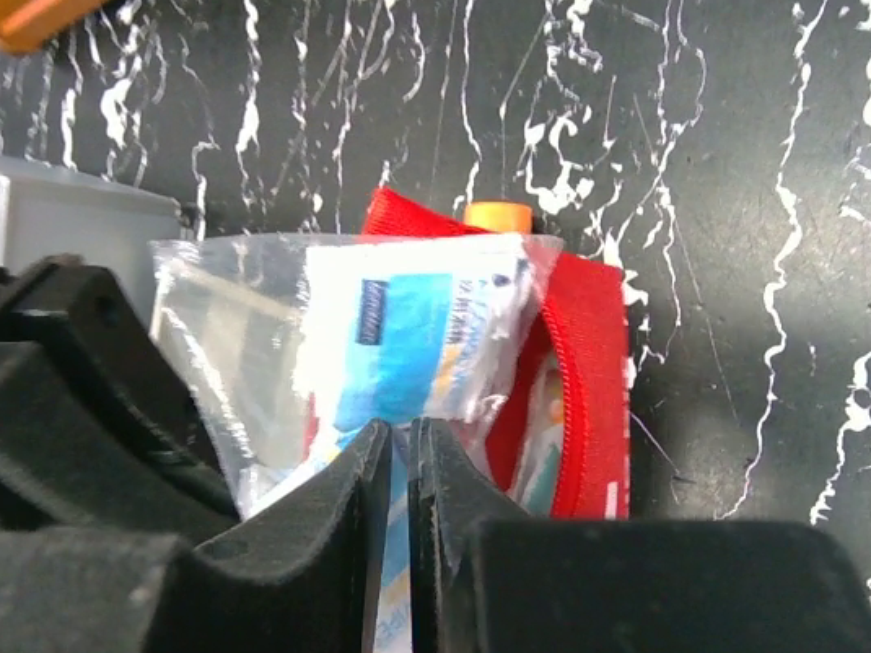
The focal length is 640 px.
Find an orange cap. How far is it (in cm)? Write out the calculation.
Pixel: (495, 217)
Edge pixels: (466, 214), (531, 218)
Size in pixels = √((531 − 466)² + (218 − 214)²) = 65 px
Actual size ≈ 2.7 cm
Distance = focal length × actual size / size in pixels = 640 × 2.7 / 65 = 26.6 cm
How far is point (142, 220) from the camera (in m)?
0.36
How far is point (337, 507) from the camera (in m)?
0.09
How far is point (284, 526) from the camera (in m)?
0.08
